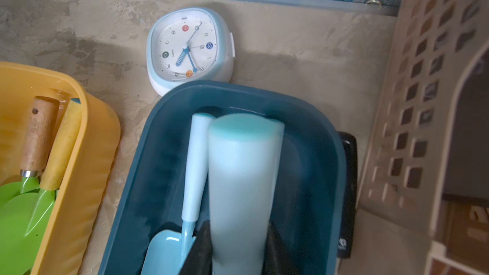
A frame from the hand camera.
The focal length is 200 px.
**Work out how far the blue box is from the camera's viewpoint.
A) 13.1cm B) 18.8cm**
B)

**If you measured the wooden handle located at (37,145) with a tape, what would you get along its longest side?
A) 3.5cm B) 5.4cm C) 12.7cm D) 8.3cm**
D)

